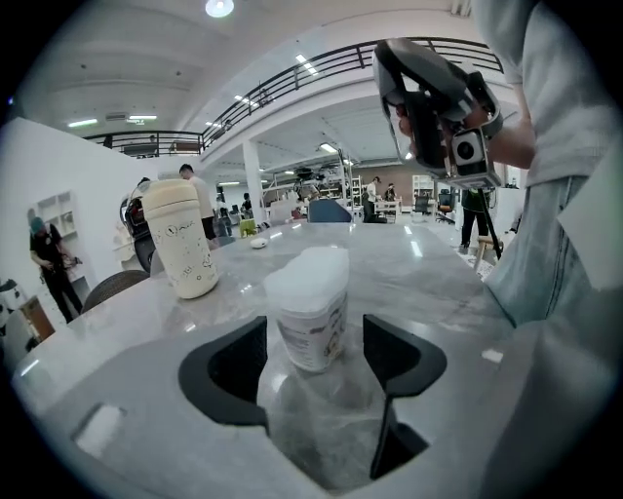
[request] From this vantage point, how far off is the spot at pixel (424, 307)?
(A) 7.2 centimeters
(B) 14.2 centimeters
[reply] (B)
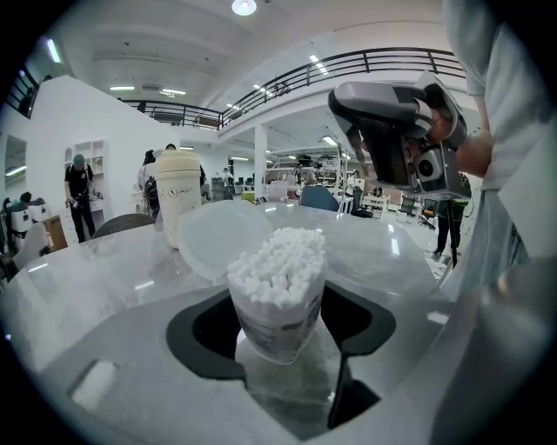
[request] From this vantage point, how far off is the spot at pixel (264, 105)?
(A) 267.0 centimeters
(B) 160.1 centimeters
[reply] (A)
